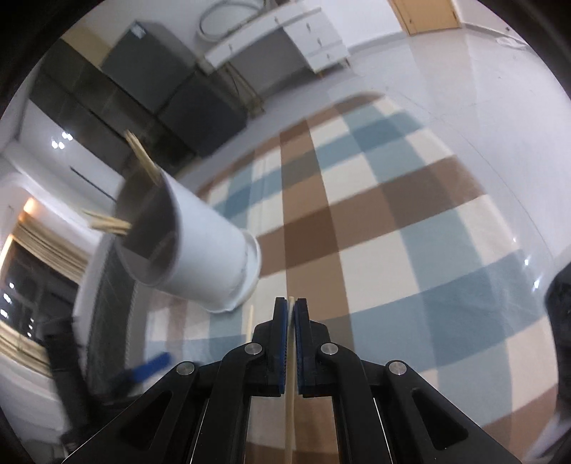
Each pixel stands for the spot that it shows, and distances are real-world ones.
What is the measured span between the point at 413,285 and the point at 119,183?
2.653 m

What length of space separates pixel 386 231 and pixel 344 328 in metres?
0.100

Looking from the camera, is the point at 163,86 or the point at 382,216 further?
the point at 163,86

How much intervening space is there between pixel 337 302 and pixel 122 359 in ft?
2.793

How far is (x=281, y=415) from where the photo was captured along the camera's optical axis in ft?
0.544

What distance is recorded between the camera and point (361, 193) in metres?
0.236

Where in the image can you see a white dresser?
(288, 29)

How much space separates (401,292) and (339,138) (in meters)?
0.249

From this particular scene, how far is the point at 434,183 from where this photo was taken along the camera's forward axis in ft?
0.619

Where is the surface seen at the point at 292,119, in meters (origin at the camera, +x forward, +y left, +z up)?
(1.231, -0.009, 0.818)

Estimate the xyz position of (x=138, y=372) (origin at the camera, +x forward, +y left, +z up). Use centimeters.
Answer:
(17.0, 17.0, -13.9)

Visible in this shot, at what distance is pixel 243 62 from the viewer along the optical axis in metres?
1.471

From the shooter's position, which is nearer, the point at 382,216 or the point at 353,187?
the point at 382,216

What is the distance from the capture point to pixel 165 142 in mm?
1589

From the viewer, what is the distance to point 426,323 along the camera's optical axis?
143 mm

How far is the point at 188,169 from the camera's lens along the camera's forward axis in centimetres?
187.2

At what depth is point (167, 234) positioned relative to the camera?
0.221 meters

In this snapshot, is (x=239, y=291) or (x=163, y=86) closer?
(x=239, y=291)
